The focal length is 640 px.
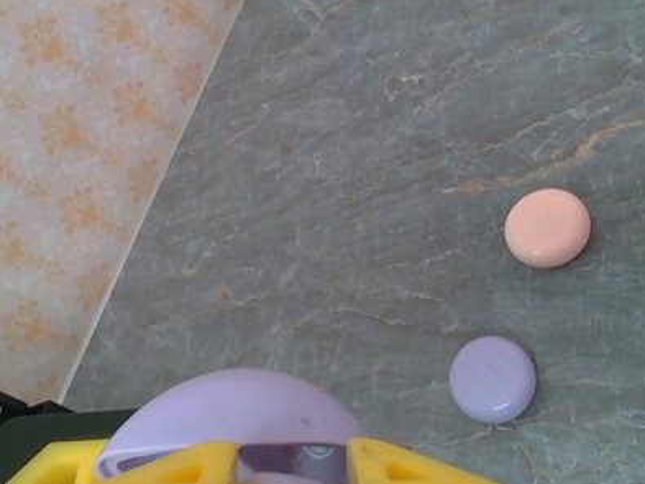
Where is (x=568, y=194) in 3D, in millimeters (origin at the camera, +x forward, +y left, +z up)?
(386, -146, 28)

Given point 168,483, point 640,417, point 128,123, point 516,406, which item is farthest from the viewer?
point 128,123

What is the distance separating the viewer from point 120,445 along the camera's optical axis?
10.0 centimetres

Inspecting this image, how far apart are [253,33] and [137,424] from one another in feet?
2.198

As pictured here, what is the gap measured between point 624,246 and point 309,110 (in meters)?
0.315

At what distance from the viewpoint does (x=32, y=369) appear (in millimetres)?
712

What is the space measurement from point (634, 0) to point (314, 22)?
0.314 meters

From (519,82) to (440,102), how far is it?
0.063m

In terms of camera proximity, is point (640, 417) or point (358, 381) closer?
point (640, 417)

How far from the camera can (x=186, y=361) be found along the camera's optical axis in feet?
1.838

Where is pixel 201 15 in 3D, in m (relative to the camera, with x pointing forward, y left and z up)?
(0.816, 0.157, 0.293)

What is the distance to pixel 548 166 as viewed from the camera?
42.1cm

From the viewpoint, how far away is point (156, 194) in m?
0.702

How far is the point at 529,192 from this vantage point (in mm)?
422

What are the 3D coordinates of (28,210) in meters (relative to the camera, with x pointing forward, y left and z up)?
(0.688, 0.323, 0.034)

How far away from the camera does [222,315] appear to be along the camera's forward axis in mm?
556

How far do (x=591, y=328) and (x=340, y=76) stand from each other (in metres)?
0.329

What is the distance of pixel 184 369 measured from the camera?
1.830 feet

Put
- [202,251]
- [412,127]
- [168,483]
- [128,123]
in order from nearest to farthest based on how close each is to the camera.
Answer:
[168,483] < [412,127] < [202,251] < [128,123]

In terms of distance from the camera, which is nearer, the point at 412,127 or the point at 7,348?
the point at 412,127

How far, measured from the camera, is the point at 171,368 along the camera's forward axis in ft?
1.863

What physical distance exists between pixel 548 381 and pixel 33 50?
60.4cm

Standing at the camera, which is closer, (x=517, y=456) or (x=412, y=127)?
(x=517, y=456)
